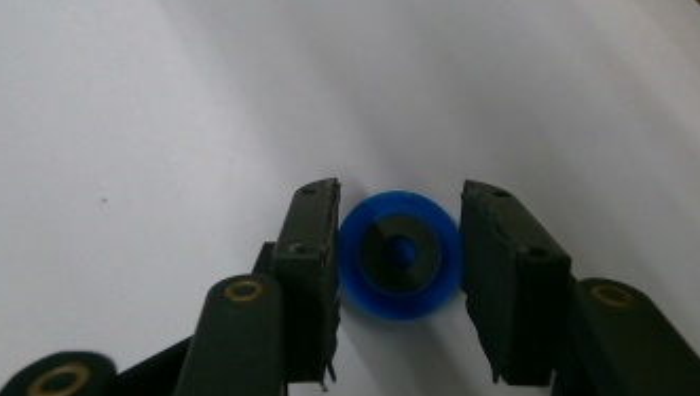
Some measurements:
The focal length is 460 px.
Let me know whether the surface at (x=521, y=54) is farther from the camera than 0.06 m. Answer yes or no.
yes
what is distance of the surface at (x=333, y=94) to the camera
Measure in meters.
That's 0.125 m.
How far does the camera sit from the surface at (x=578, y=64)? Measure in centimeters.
12.7 cm.
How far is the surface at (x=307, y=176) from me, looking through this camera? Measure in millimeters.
I'd estimate 119 mm.
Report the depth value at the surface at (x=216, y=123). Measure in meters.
0.124 m from the camera.
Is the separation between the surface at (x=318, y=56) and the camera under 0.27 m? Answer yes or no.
yes
